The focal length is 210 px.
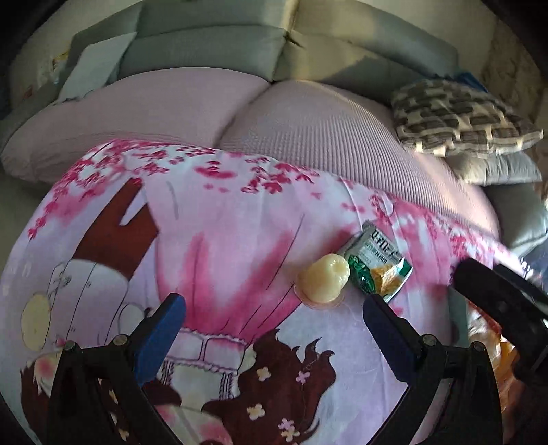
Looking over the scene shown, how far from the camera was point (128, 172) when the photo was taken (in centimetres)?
20.6

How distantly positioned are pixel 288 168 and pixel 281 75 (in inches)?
24.53

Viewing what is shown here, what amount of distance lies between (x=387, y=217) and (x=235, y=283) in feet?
0.646

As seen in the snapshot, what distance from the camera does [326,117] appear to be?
360mm

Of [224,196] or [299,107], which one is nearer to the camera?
[224,196]

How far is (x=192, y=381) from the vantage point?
116 mm

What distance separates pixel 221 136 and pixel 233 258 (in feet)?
0.884

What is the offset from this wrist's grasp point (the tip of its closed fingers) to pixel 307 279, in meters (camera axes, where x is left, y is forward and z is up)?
(-0.028, 0.033, 0.000)

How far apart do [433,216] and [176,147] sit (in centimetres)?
39.6

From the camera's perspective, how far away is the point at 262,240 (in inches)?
7.47

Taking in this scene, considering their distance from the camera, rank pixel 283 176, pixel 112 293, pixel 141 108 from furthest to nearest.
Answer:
pixel 141 108, pixel 283 176, pixel 112 293

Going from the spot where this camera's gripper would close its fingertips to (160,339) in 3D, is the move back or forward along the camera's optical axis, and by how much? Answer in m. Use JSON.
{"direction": "back", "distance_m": 0.057}

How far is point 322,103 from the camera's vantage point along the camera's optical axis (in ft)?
1.348

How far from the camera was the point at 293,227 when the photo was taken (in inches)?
7.98

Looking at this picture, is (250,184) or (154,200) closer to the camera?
(154,200)

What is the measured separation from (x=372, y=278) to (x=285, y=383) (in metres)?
0.110

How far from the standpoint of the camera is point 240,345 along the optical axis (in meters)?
0.138

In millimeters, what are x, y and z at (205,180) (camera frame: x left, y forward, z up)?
(75, 220, 62)

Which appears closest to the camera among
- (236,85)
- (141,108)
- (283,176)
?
(283,176)

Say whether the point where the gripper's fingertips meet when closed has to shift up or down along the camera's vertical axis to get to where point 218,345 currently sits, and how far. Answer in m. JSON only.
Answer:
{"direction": "down", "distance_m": 0.045}

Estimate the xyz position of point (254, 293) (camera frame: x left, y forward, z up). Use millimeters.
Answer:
(15, 162, -46)

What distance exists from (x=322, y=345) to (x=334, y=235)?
107 millimetres

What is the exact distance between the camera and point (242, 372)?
0.127 m

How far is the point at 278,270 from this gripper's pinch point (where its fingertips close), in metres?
0.047

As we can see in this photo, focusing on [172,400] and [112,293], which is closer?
[172,400]

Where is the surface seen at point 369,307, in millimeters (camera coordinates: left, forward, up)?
(-52, 100, -39)

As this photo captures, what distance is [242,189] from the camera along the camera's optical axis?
0.724 feet
